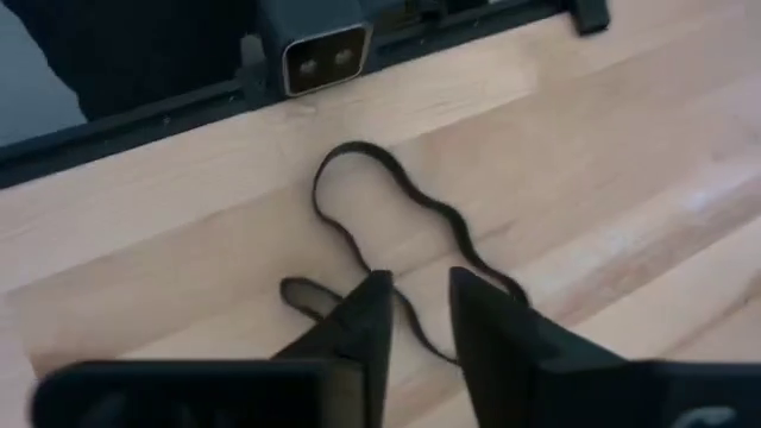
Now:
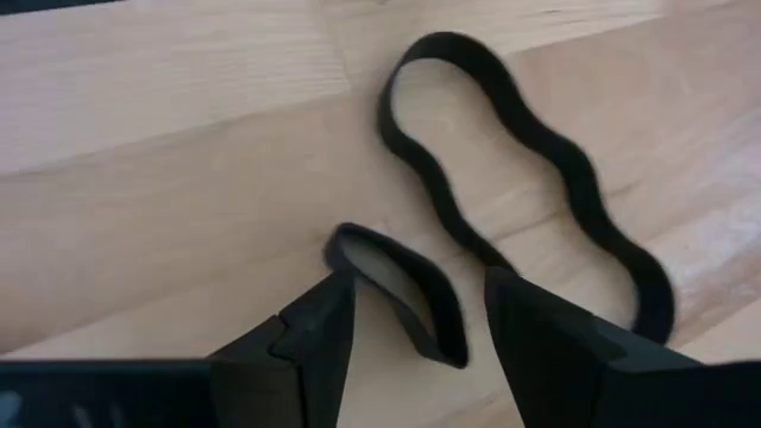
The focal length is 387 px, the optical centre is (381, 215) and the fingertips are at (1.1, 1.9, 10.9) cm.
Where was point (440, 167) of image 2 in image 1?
[348, 231]
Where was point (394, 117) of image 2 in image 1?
[317, 201]
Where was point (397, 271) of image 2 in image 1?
[329, 303]
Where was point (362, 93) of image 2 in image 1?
[299, 185]
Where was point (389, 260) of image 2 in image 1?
[327, 297]
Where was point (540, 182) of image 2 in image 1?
[433, 229]
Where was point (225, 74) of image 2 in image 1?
[211, 183]
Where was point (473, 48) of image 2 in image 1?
[374, 149]
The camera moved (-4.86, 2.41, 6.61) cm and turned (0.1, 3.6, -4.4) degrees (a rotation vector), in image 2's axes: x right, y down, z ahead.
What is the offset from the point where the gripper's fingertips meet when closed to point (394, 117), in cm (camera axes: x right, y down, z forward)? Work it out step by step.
In image 1: (317, 201)
Lens distortion: small
Corrected for the turn = (317, 201) rotated by (-0.1, -3.6, 4.4) degrees = (293, 196)
Disparity in x = 293 - 394 = -101 px
Pixels from centre = 293 - 381 = -88 px
Depth = (focal length * move right - pixels from centre * move ahead) / disparity = (387 * (-4.86) - (-88) * 6.61) / (-101) = (-1880.82 - (-581.68)) / (-101) = -1299.14 / (-101) = 12.9 cm
Right of the camera = (x - centre x) * depth / focal length = (394 - 381) * 12.9 / 387 = 0.4 cm
Down from the camera = (y - centre y) * depth / focal length = (117 - 215) * 12.9 / 387 = -3.3 cm
From the fingertips = (right, down, depth) - fingertips = (0.4, -3.3, 12.9) - (1.1, 1.9, 10.9) = (-0.7, -5.2, 2.0) cm
If I closed now, would that point be between the fingertips? no
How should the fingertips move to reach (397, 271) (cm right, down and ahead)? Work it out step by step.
In image 1: (329, 303)
Lens distortion: small
Corrected for the turn = (329, 303) rotated by (-0.1, -3.6, 4.4) degrees = (297, 299)
Disparity in x = 297 - 397 = -100 px
Pixels from centre = 297 - 381 = -84 px
Depth = (focal length * move right - pixels from centre * move ahead) / disparity = (387 * (-4.86) - (-84) * 6.61) / (-100) = (-1880.82 - (-555.24)) / (-100) = -1325.58 / (-100) = 13.3 cm
Right of the camera = (x - centre x) * depth / focal length = (397 - 381) * 13.3 / 387 = 0.5 cm
Down from the camera = (y - centre y) * depth / focal length = (271 - 215) * 13.3 / 387 = 1.9 cm
From the fingertips = (right, down, depth) - fingertips = (0.5, 1.9, 13.3) - (1.1, 1.9, 10.9) = (-0.6, 0.0, 2.4) cm
If I closed now, would that point be between the fingertips? no
